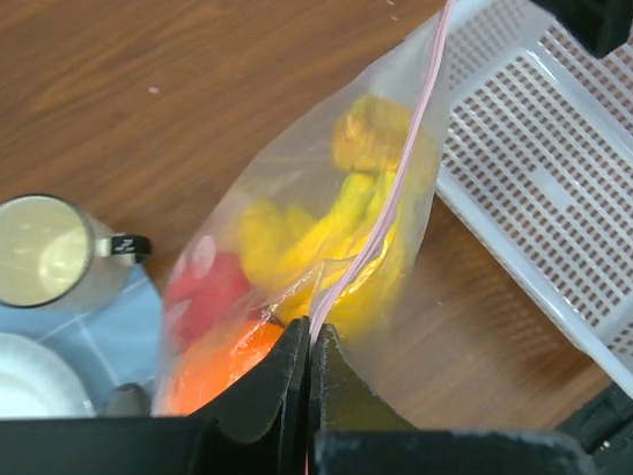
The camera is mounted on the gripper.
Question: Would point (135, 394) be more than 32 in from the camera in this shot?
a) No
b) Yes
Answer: a

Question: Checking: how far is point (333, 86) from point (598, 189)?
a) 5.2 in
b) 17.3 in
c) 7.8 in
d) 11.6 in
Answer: d

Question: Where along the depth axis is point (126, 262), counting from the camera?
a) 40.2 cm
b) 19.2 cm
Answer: a

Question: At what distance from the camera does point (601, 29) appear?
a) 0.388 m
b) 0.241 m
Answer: b

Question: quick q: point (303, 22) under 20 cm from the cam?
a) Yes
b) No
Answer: b

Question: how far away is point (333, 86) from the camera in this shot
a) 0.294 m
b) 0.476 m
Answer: b

